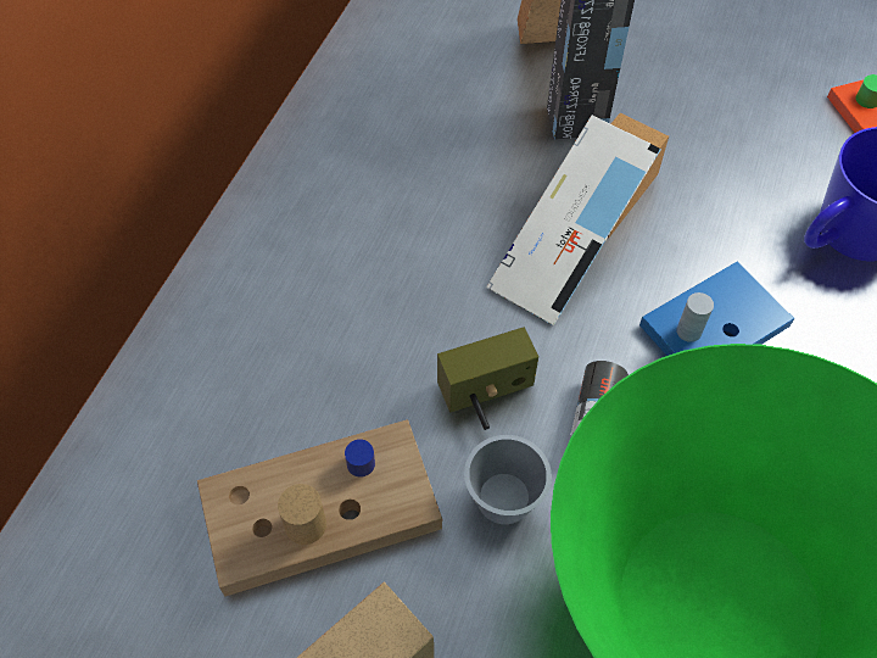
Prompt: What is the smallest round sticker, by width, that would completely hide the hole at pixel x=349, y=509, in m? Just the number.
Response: 0.015

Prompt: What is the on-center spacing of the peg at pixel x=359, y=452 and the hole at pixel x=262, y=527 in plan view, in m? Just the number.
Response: 0.082

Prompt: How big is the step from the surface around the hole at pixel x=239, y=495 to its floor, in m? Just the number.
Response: 0.006

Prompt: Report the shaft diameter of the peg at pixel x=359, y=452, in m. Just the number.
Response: 0.020

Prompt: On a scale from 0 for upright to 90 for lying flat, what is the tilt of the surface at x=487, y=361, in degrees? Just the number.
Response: 90

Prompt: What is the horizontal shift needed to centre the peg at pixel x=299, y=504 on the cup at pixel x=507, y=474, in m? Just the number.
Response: 0.142

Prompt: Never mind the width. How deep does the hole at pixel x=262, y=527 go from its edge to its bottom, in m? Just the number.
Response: 0.013

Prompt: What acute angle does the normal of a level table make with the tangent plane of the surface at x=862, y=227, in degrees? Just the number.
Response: 6

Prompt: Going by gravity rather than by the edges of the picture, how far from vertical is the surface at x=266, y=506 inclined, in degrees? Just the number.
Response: 90

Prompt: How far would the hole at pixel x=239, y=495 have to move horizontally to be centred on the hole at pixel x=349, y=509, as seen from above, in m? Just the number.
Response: 0.079

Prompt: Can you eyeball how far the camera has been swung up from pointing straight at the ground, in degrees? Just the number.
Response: 32

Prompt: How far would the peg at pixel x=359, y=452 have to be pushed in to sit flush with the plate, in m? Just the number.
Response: 0.019

